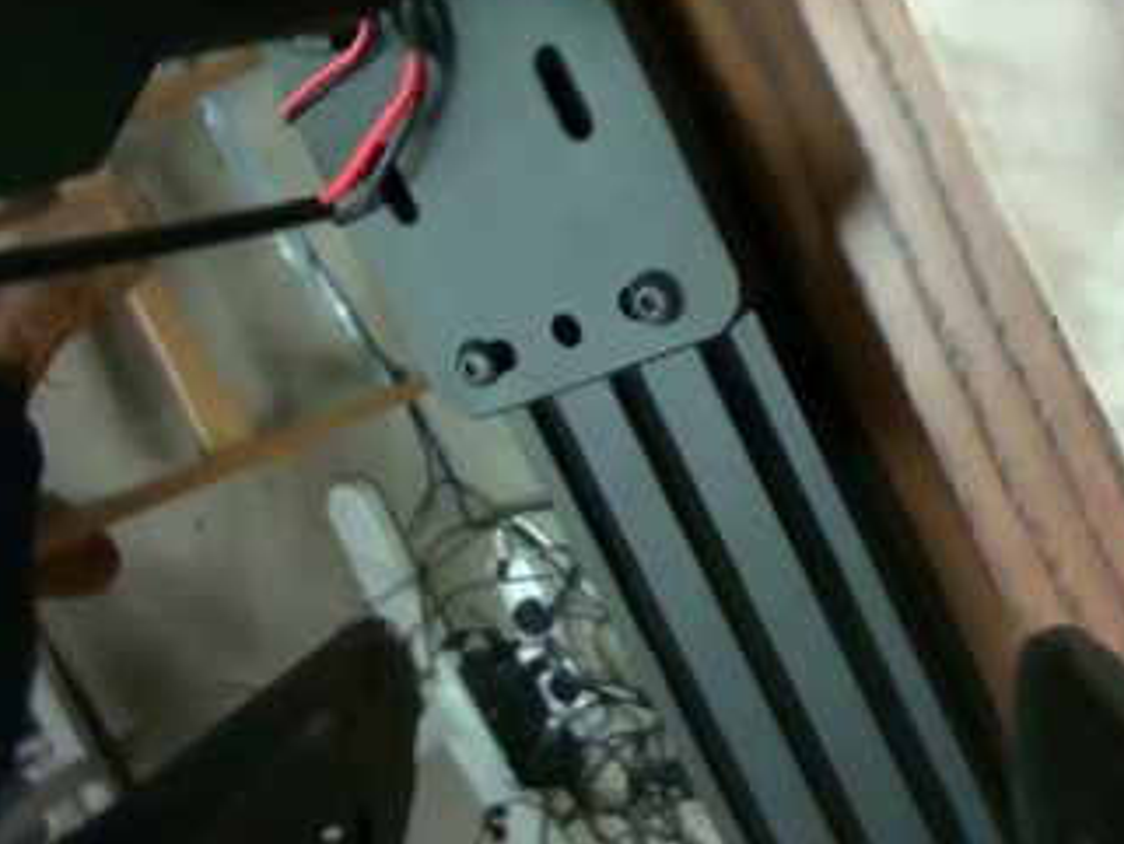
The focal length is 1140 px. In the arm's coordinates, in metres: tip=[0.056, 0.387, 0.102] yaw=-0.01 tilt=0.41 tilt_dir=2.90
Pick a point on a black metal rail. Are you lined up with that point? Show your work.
Black metal rail: pixel (649, 485)
Going straight down, the gripper lands at: (972, 272)
Offset right in the picture: about -0.054 m
Offset up in the picture: about -0.045 m
Picture right, in the arm's axes = (cos(yaw), sin(yaw)) = (cos(-0.01), sin(-0.01)) = (1.000, -0.010)
Picture up, in the arm's axes = (-sin(yaw), cos(yaw)) = (0.010, 1.000)
Move = offset right * picture right + offset up * picture up = -0.054 * (1.000, -0.010) + (-0.045) * (0.010, 1.000) = (-0.054, -0.044) m
New position = tip + move = (0.056, 0.387) + (-0.054, -0.044) = (0.002, 0.343) m
Length of the move = sqrt((-0.054)^2 + (-0.044)^2) = 0.070 m
Lined up (within 0.02 m)? 0.070 >= 0.02, so no
